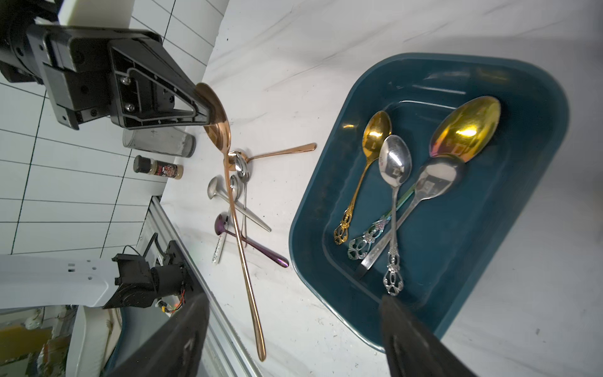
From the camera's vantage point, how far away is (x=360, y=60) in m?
0.30

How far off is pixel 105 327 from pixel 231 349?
561mm

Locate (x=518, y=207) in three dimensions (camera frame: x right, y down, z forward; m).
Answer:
(0.155, 0.012, 0.144)

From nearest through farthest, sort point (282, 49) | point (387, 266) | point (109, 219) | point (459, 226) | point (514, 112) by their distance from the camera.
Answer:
point (514, 112)
point (459, 226)
point (387, 266)
point (282, 49)
point (109, 219)

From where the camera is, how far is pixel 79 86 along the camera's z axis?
0.15 meters

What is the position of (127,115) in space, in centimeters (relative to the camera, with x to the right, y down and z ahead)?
(-14.1, -5.8, 18.0)

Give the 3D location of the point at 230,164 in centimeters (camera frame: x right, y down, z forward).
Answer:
(-12.4, -4.5, 41.6)

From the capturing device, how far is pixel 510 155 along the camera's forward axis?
190 mm

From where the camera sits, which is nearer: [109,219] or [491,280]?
[491,280]

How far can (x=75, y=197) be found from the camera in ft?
1.76

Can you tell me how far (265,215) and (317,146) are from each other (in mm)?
143

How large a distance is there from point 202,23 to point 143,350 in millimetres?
721

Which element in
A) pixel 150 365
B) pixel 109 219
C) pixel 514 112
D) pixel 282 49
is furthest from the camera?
pixel 109 219

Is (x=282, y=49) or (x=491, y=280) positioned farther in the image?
(x=282, y=49)

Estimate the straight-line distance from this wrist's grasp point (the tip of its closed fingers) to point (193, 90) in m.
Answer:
0.18

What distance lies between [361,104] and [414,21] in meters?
0.13

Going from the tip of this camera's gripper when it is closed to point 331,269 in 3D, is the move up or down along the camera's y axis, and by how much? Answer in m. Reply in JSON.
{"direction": "down", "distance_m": 0.046}

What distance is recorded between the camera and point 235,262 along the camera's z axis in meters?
0.41

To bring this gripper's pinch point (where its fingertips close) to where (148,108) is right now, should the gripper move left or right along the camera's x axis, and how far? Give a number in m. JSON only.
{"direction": "left", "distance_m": 0.130}

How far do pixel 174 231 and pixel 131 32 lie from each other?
492 mm

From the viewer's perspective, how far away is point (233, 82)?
48.8cm

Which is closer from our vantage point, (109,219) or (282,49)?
(282,49)

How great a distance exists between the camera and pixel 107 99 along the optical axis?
6.87 inches

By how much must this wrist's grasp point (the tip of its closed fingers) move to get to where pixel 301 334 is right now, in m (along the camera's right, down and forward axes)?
(0.011, 0.145, 0.208)

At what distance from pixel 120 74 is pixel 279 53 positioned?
311 millimetres

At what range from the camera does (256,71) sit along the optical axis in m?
0.44

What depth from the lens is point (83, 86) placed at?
0.16 meters
